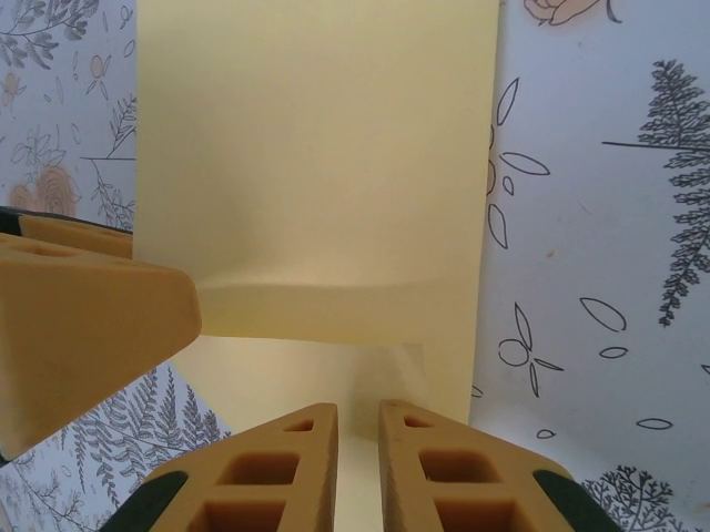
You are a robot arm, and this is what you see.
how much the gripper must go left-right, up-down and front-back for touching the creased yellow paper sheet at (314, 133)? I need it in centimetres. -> Measured from the fingertips in the gripper frame, the creased yellow paper sheet at (314, 133) lies 1.2 cm to the left, 5.1 cm up and 5.5 cm forward.
